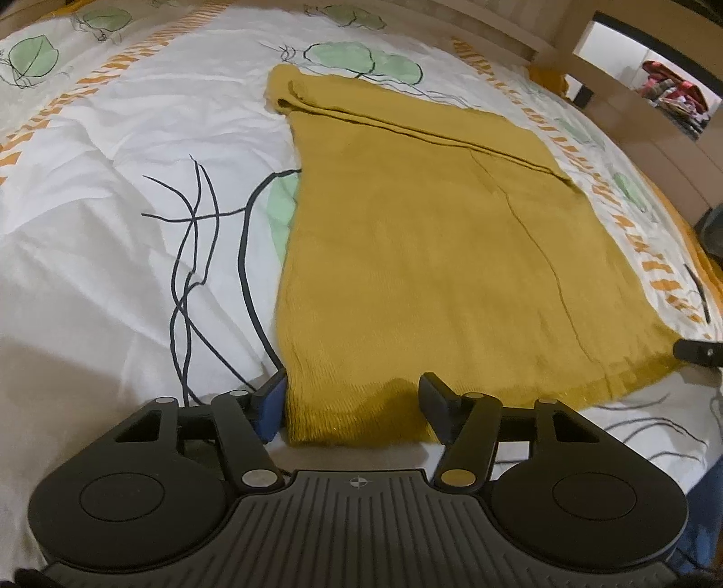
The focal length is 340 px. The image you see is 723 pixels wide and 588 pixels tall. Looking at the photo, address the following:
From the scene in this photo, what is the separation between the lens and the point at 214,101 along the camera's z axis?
296 mm

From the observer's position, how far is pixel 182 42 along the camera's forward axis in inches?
17.10

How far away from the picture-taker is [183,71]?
1.133 ft

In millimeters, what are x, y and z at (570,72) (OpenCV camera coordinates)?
(952, -1034, 1013)

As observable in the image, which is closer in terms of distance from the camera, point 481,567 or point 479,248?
point 481,567

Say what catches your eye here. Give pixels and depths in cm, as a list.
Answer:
- garment [420,253]: 22.5 cm
- bedspread [112,190]: 15.9 cm

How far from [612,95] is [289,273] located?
1.460 meters

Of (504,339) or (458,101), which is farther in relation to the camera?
(458,101)

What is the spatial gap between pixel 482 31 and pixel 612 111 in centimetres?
66.0

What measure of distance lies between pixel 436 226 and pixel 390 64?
542 millimetres

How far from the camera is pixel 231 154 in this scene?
0.762 feet

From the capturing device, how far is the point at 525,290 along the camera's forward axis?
0.235 metres

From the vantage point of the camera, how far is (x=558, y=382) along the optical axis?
0.636ft

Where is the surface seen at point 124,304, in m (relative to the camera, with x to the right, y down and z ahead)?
(-0.100, 0.001, 0.120)

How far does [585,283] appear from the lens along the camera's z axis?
0.875 ft

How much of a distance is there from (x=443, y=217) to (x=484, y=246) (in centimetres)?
4.0

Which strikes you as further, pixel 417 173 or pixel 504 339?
pixel 417 173

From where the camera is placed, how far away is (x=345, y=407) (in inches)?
5.82
